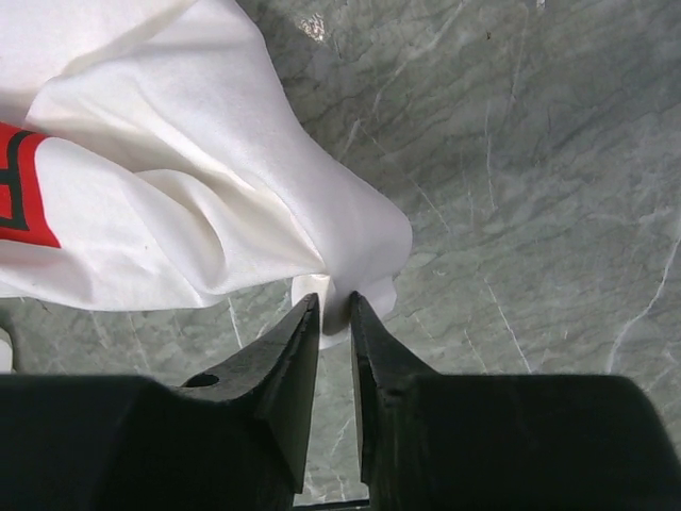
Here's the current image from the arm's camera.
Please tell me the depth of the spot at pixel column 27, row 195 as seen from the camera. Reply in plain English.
In this image, the depth of the spot at pixel column 27, row 195 is roughly 198 millimeters.
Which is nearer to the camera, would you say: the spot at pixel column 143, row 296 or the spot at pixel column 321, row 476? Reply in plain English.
In the comparison between the spot at pixel column 143, row 296 and the spot at pixel column 321, row 476, the closer to the camera is the spot at pixel column 143, row 296.
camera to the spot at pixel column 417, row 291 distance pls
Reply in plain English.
The spot at pixel column 417, row 291 has a depth from the camera of 226 millimeters.
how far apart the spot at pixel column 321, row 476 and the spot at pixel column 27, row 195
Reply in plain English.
The actual distance between the spot at pixel column 321, row 476 and the spot at pixel column 27, row 195 is close to 272 millimeters.
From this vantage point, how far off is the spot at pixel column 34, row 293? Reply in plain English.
From the lens, the spot at pixel column 34, row 293 is about 213 millimeters away.
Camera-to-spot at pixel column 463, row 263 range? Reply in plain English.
The scene depth at the spot at pixel column 463, row 263 is 213 millimeters.
